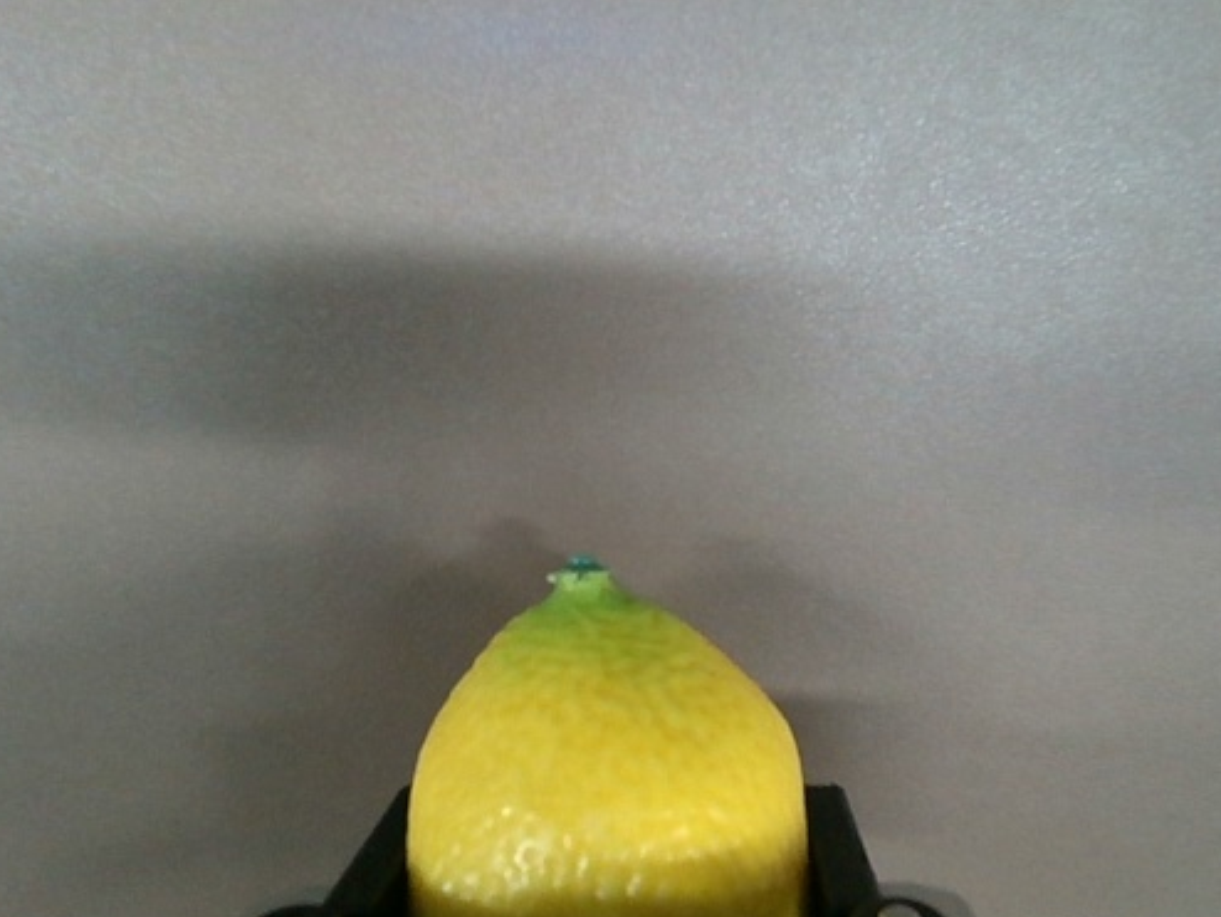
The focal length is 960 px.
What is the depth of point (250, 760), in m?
0.18
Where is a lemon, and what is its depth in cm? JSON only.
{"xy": [606, 853], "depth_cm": 11.7}
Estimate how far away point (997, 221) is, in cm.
15.9
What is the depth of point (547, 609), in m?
0.15
